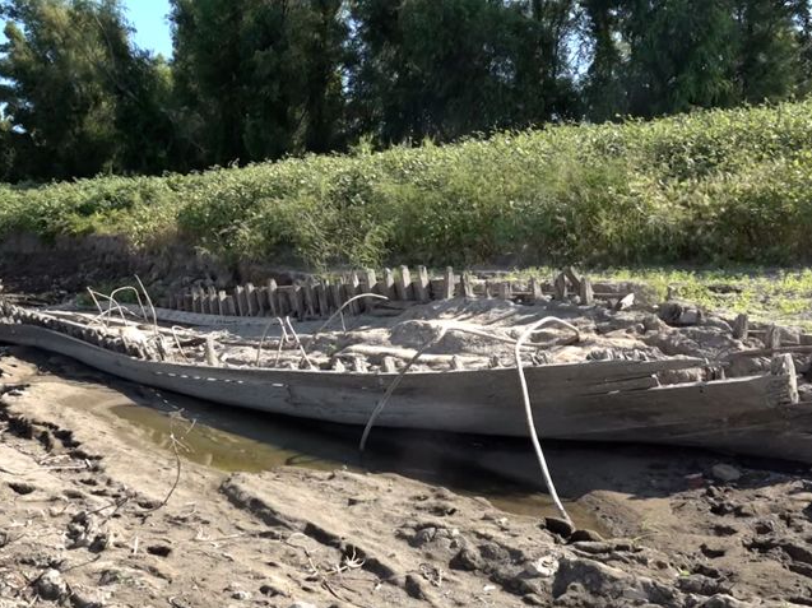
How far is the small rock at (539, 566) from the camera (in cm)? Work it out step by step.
Edges: (524, 566), (559, 566)
True size ≈ 17.6 cm
Apparent size = 559 − 524 = 35 px
Focal length ≈ 860 px
Distance from the camera = focal length × true size / apparent size = 860 × 17.6 / 35 = 432.5 cm
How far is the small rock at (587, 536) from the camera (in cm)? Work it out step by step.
Edges: (568, 539), (602, 538)
True size ≈ 19.1 cm
Apparent size = √((602 − 568)² + (539 − 538)²) = 34 px
Distance from the camera = focal length × true size / apparent size = 860 × 19.1 / 34 = 483.1 cm
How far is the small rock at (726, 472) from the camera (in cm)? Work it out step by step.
Edges: (710, 469), (741, 475)
True size ≈ 20.8 cm
Apparent size = √((741 − 710)² + (475 − 469)²) = 32 px
Distance from the camera = focal length × true size / apparent size = 860 × 20.8 / 32 = 559.0 cm
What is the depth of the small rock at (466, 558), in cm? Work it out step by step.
Edges: (449, 562), (483, 562)
True size ≈ 17.7 cm
Apparent size = 483 − 449 = 34 px
Distance from the camera = focal length × true size / apparent size = 860 × 17.7 / 34 = 447.7 cm
